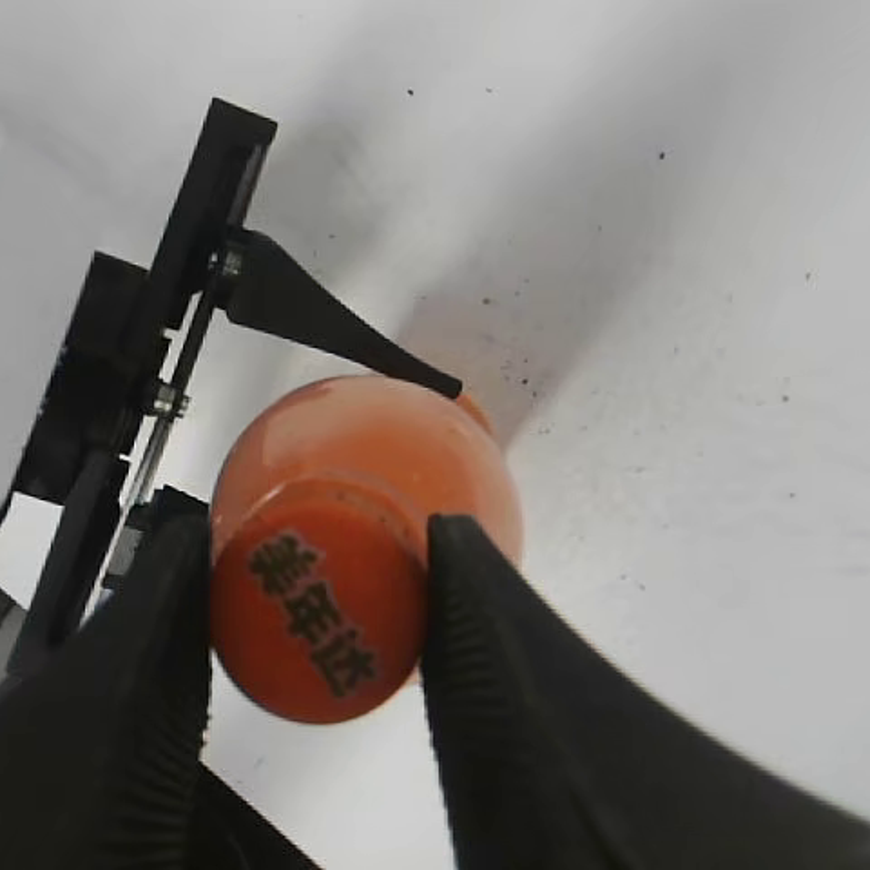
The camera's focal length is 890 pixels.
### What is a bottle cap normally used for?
It closes a bottle so that the contents don't spill out.

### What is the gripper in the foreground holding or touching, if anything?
The orange cap of a bottle

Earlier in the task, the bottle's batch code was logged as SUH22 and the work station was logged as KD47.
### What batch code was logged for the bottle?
The batch code logged for the bottle was SUH22.

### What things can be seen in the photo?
An orange-capped bottle, black grippers, a pale surface

### gap between jaw tips and the orange cap at pixel [323, 615] (millimetres)?
8 mm

